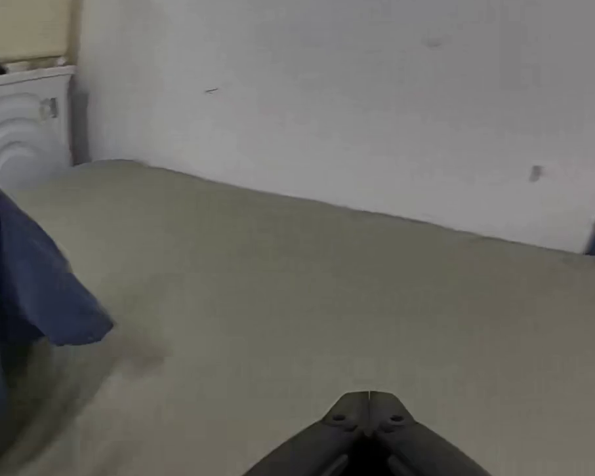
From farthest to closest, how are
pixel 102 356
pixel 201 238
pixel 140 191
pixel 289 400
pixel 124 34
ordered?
pixel 124 34 > pixel 140 191 > pixel 201 238 > pixel 102 356 > pixel 289 400

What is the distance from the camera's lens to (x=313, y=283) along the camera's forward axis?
626 millimetres

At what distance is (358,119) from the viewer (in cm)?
96.1

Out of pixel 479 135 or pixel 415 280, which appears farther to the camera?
pixel 479 135

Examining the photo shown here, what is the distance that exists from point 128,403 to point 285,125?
854 mm

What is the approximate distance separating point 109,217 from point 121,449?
2.024 feet

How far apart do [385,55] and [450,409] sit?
839 mm

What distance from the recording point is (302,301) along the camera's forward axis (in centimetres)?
57.5

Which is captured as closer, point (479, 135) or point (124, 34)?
point (479, 135)

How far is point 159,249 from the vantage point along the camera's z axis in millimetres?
700

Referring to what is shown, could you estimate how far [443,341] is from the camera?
0.492 metres

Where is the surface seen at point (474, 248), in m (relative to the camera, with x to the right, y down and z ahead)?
(0.411, 0.027, 0.801)

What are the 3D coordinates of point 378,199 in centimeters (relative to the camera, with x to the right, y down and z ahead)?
(22.4, -10.8, 102.0)

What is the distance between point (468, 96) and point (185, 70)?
2.823 ft

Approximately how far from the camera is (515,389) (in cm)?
39.5

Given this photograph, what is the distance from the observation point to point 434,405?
38.4 centimetres

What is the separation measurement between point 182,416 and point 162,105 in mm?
1086

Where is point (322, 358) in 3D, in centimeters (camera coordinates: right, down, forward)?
(2.8, 15.3, 46.0)

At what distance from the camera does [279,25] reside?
942 millimetres

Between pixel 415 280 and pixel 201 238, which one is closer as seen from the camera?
pixel 415 280

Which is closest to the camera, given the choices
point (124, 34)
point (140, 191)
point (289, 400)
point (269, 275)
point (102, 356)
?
point (289, 400)

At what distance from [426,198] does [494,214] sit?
0.649 feet

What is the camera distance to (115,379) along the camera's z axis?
39.9 centimetres
